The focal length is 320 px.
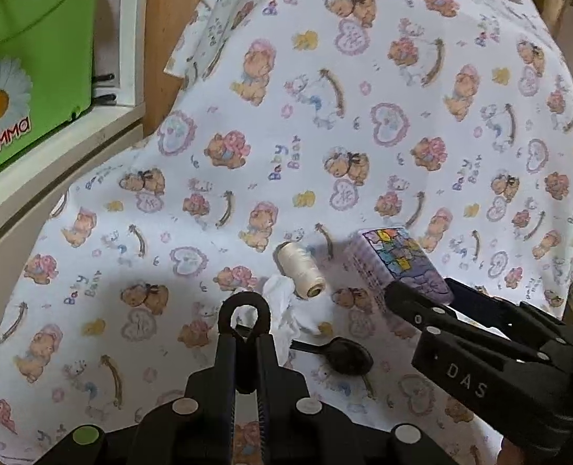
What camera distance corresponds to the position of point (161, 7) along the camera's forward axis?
1.279 feet

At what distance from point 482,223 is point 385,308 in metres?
0.17

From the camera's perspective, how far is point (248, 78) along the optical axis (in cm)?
20.7

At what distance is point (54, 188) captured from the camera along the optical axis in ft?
1.05

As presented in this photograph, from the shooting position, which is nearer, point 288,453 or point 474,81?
point 288,453

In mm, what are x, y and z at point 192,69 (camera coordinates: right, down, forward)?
(-117, -221, 378)

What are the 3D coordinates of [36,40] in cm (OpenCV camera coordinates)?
(-27.1, -23.4, 23.5)

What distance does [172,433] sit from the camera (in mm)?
62

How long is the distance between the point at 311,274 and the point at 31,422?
0.23 meters

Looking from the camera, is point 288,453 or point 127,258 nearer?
point 288,453

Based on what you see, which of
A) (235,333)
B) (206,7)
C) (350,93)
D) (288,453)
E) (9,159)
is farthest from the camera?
(206,7)

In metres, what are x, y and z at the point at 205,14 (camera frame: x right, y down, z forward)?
(-0.095, -0.298, 0.352)

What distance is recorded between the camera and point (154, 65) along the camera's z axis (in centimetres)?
43.7

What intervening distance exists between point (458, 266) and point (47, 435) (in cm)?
38.3

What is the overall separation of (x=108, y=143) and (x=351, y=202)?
35.9 centimetres

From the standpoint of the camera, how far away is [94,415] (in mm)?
142

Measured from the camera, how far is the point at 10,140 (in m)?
0.26

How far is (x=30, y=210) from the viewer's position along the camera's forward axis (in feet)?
0.93

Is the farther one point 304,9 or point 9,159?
point 9,159

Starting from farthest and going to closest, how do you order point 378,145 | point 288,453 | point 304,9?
point 378,145, point 304,9, point 288,453

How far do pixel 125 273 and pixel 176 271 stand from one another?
0.139 ft

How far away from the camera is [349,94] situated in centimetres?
22.7

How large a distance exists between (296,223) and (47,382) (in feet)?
0.76
